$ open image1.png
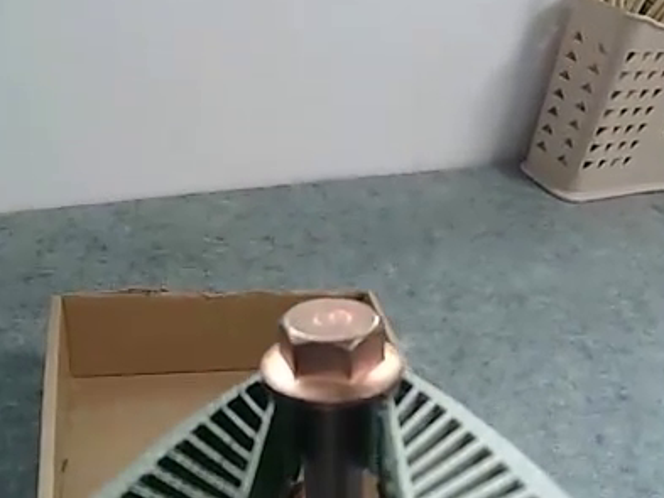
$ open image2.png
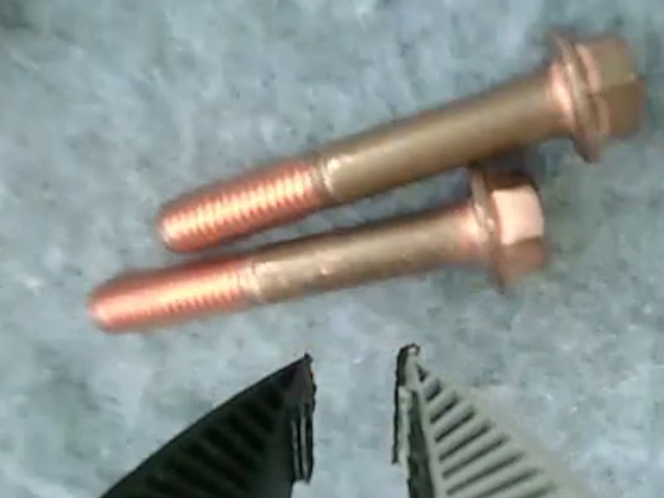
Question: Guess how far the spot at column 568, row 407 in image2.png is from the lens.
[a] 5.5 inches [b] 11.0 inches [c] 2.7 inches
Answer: a

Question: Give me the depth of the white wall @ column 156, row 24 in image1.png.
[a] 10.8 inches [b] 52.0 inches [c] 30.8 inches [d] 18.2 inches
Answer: d

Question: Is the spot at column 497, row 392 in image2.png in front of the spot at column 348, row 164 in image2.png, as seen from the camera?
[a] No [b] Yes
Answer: a

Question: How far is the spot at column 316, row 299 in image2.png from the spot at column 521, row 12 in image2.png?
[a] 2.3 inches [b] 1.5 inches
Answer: a

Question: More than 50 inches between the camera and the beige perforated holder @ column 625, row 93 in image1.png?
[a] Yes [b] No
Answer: b

